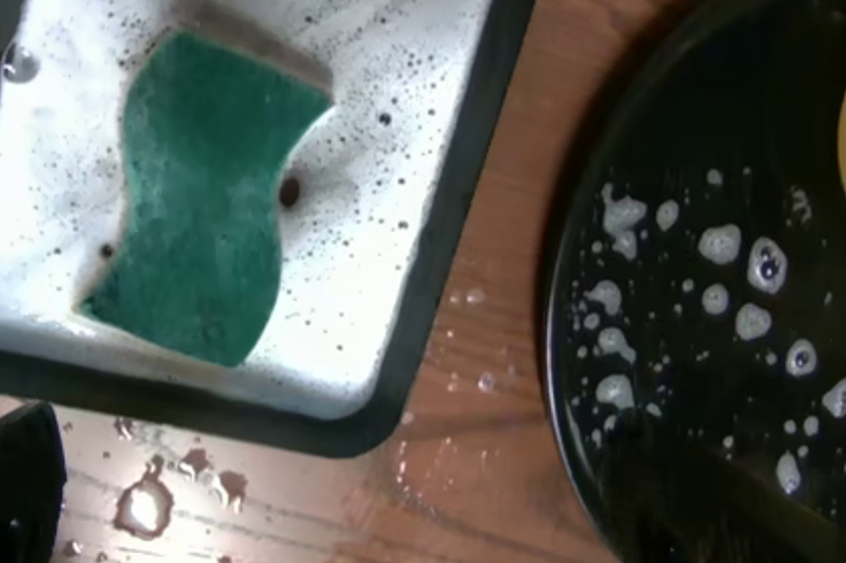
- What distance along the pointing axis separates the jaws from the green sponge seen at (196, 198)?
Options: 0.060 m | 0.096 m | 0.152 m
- 0.152 m
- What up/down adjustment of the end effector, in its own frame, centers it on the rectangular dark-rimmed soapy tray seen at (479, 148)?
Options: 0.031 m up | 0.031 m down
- 0.031 m down
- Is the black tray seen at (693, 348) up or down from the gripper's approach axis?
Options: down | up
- down
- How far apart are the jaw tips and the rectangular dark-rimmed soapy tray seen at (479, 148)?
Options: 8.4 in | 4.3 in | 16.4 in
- 8.4 in
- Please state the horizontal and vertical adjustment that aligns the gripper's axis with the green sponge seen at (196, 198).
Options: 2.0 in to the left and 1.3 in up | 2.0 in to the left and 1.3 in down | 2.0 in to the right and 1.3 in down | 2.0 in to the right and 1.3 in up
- 2.0 in to the left and 1.3 in down
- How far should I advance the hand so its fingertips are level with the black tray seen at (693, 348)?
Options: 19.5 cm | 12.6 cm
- 19.5 cm
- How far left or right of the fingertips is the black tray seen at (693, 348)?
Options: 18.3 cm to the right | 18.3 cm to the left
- 18.3 cm to the right
